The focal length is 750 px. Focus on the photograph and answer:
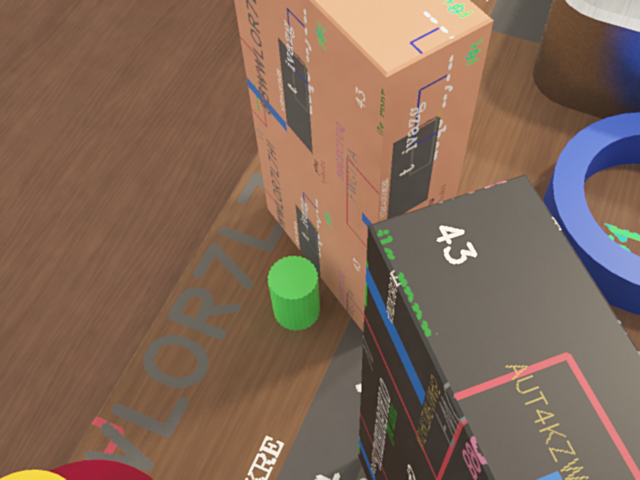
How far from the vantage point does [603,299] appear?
0.494 feet

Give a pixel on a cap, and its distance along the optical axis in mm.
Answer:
(294, 292), 322 mm

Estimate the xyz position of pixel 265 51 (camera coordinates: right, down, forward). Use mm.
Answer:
(-20, -68, 268)

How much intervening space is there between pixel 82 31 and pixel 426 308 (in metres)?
1.494

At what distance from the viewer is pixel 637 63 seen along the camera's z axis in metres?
0.369

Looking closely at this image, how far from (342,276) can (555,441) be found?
0.642ft

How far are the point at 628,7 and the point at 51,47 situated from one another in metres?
1.271

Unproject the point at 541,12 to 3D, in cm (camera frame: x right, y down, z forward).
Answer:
(13.4, -13.8, 45.3)

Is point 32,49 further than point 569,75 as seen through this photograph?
Yes

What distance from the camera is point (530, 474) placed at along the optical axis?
133mm

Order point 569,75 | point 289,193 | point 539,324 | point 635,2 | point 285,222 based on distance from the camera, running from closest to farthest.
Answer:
point 539,324 < point 289,193 < point 285,222 < point 569,75 < point 635,2

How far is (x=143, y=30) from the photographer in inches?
58.62

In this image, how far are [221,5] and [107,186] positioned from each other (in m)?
0.480

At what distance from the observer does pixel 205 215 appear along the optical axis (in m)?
1.249

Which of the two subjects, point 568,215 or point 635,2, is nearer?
point 568,215

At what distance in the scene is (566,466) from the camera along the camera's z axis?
0.133 m

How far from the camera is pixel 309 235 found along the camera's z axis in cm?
34.0

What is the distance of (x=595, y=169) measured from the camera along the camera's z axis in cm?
38.3
